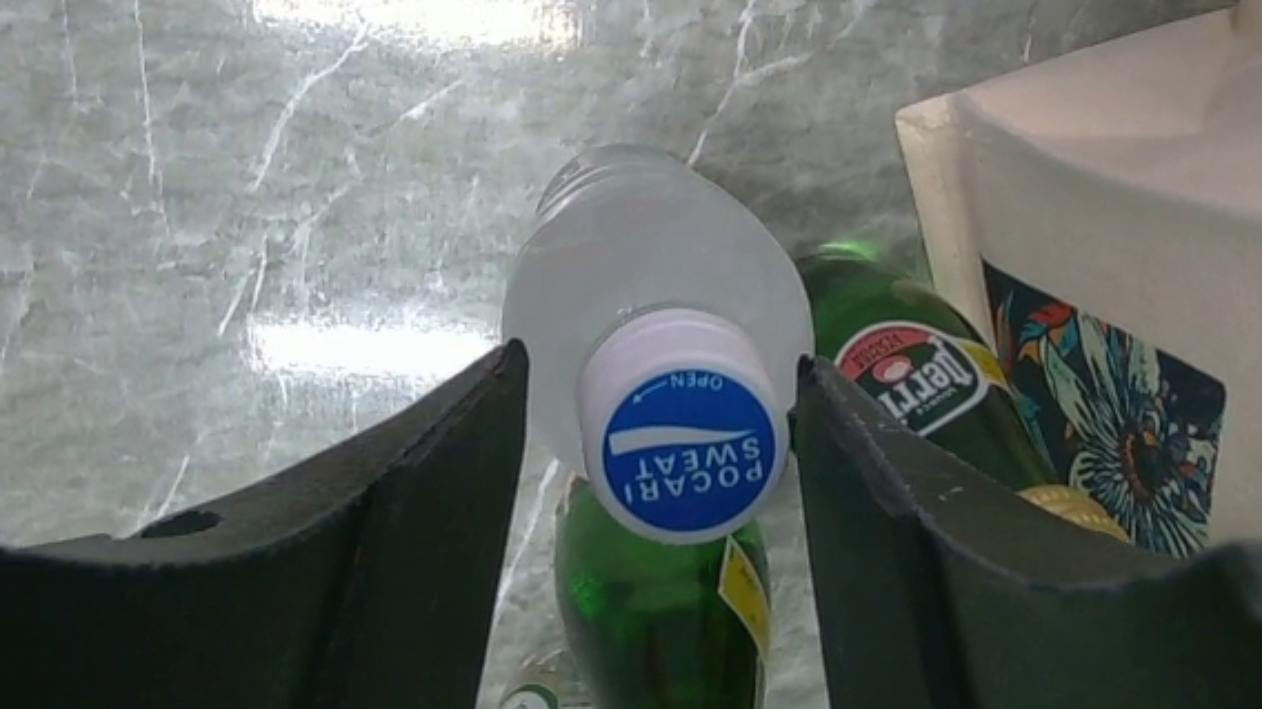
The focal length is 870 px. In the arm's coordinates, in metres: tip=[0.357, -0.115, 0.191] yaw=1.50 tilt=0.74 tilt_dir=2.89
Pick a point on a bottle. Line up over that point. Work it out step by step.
Bottle: at (656, 350)
Spot straight below the gripper: (660, 371)
Gap right in the image ≈ -0.004 m
Gap up in the image ≈ 0.010 m
Image right, in the arm's axes = (cos(yaw), sin(yaw)) = (cos(1.50), sin(1.50)) = (0.071, 0.997)
Image up, in the arm's axes = (-sin(yaw), cos(yaw)) = (-0.997, 0.071)
Move = gap right × image right + gap up × image up = -0.004 × (0.071, 0.997) + 0.010 × (-0.997, 0.071) = (-0.010, -0.003) m
Target = tip + move = (0.357, -0.115) + (-0.010, -0.003) = (0.347, -0.118) m
Distance to move = √((-0.010)² + (-0.003)²) = 0.010 m
Lined up before moving (within 0.02 m)? 0.010 < 0.02, so yes
